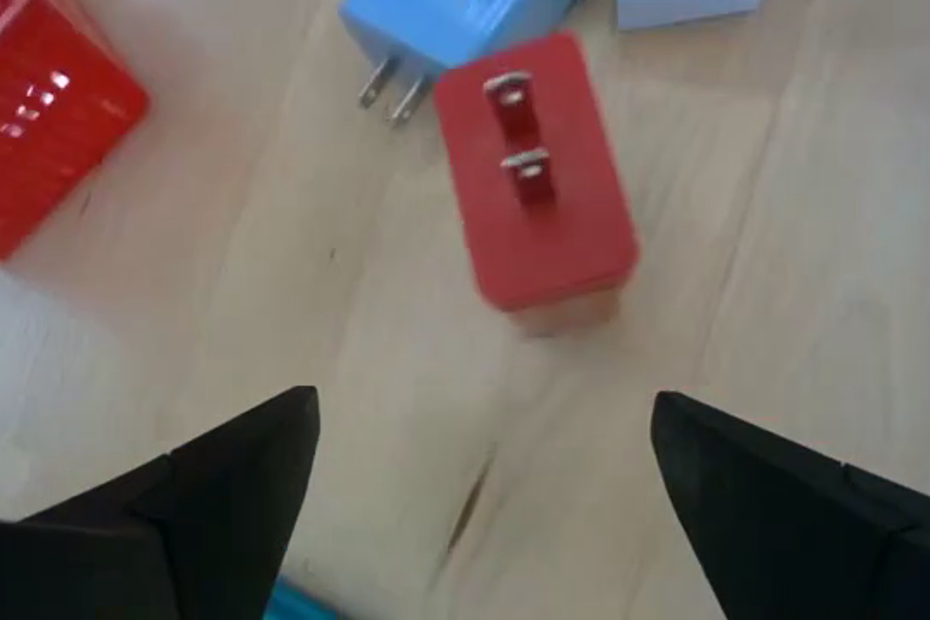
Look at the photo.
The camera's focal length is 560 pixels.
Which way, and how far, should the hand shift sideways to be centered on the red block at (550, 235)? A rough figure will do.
I'd say 0.01 metres to the right.
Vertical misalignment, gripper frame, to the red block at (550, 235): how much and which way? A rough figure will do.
The red block at (550, 235) is 0.04 metres up.
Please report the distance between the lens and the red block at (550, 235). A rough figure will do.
Maybe 0.09 metres.
